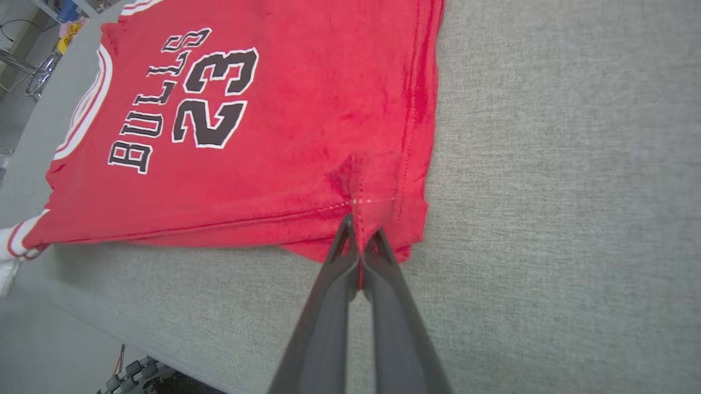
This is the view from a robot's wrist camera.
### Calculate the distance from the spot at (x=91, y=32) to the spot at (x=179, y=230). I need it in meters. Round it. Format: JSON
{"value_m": 0.49}

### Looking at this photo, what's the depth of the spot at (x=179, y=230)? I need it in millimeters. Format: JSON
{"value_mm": 190}

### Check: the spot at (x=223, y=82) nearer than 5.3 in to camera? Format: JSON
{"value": false}

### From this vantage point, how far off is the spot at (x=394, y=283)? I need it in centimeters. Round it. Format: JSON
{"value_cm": 7}

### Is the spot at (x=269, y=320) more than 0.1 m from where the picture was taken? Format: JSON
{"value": true}

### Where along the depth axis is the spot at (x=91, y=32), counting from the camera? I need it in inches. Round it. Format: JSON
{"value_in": 17}

